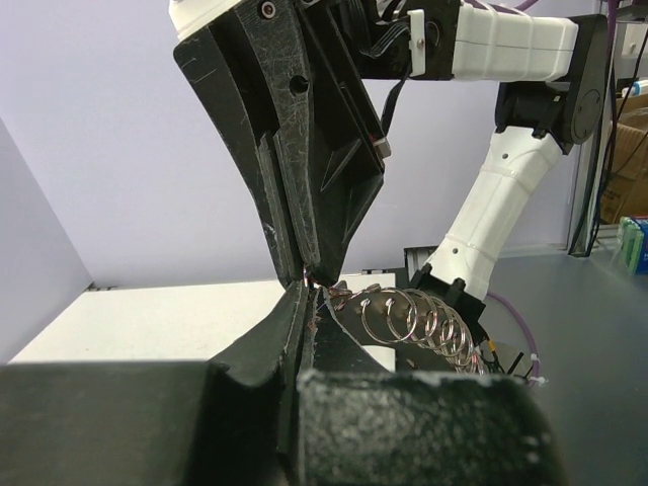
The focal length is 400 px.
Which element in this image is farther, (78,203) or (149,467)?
(78,203)

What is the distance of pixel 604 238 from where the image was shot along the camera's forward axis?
2.319 feet

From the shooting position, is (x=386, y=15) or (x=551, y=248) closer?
(x=386, y=15)

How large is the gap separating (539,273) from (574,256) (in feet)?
0.273

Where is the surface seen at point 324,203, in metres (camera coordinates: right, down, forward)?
(0.001, -0.019, 0.169)

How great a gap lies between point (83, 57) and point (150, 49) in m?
0.130

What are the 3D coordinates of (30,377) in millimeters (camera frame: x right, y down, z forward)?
(-25, 11, 33)

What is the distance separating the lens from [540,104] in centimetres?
42.3

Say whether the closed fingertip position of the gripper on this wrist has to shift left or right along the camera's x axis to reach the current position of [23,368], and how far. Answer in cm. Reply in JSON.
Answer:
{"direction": "left", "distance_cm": 2.1}

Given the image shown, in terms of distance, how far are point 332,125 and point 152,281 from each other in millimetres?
871

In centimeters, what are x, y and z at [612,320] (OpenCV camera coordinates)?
(41.0, 10.3, 55.7)

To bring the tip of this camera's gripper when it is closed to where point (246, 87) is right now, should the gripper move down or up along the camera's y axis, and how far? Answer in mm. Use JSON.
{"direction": "up", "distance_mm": 90}

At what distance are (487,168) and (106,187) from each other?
2.428 ft

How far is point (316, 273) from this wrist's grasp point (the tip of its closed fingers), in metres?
0.012

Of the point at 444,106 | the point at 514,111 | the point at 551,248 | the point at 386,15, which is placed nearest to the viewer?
the point at 386,15

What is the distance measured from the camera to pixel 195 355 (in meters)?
0.653

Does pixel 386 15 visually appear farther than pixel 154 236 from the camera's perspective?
No

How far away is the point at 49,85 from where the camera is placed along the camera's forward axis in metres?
0.729

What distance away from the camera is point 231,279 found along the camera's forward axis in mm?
903

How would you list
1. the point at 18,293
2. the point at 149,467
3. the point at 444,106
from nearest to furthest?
the point at 149,467 → the point at 444,106 → the point at 18,293

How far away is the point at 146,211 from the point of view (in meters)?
0.841

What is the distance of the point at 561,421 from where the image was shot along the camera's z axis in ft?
1.466

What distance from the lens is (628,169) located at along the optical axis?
711 mm

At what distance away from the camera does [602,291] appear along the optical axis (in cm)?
60.9

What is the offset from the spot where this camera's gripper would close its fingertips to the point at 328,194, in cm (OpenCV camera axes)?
(0.8, -4.0, 2.4)

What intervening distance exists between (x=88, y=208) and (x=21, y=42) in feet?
1.057

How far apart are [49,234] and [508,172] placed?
89.8 cm
